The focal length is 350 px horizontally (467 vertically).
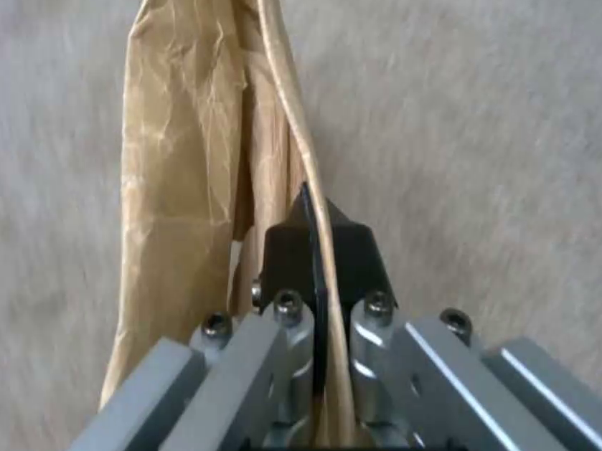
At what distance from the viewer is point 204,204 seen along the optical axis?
0.444 ft

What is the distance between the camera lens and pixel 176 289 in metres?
0.13

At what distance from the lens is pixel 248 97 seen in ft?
0.51

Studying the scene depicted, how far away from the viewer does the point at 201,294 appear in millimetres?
133

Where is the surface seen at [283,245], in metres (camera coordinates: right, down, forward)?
(-0.006, 0.005, 0.121)

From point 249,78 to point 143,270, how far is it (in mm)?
79

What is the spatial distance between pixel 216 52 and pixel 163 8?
0.076 feet

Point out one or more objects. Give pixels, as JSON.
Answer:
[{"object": "tan strip", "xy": [312, 175]}]

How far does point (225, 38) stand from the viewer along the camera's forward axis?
0.483 ft

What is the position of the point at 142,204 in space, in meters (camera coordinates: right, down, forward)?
(-0.056, -0.006, 0.121)

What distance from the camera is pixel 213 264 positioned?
0.14 metres

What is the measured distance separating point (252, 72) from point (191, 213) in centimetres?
5.9

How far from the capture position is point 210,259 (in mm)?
136

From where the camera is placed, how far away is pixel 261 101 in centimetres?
15.6

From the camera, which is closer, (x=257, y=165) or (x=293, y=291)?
(x=293, y=291)

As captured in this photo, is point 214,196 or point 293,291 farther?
point 214,196

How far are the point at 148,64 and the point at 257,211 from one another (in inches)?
2.39
